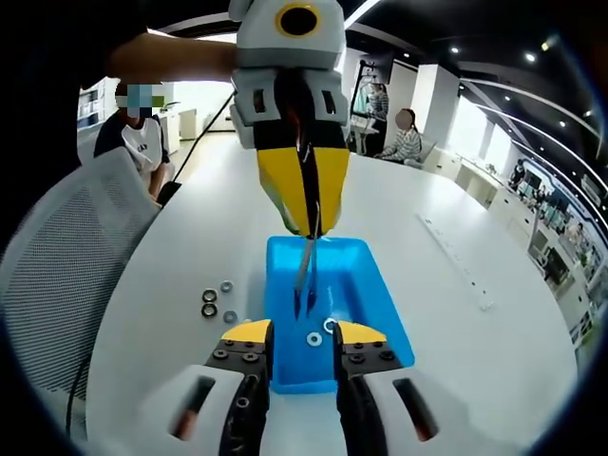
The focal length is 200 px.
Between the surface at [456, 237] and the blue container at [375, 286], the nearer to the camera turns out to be the blue container at [375, 286].
